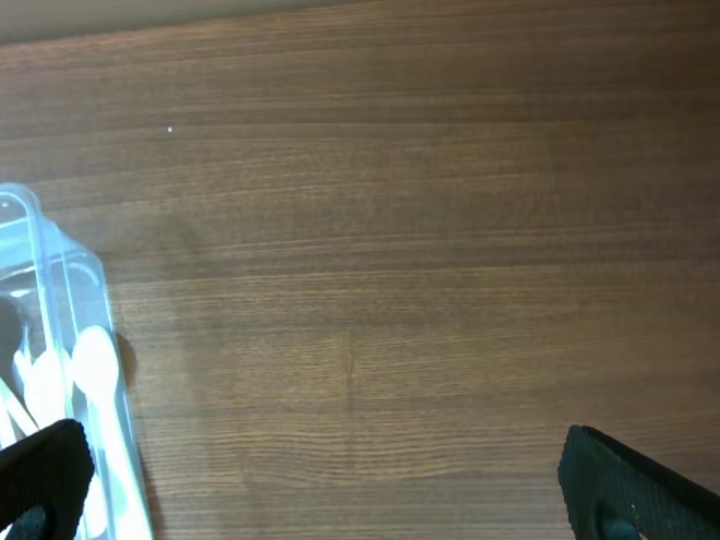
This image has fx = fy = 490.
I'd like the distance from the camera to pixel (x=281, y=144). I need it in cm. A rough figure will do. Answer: 39 cm or so.
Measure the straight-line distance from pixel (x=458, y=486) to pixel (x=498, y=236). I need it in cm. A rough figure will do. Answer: Looks like 18 cm.
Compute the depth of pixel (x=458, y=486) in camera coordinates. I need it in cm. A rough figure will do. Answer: Depth: 33 cm.
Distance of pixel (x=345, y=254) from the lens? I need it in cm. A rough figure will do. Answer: Depth: 37 cm.
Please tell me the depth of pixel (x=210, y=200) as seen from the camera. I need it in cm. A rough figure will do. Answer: It's roughly 37 cm from the lens.
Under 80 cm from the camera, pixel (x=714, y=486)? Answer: yes
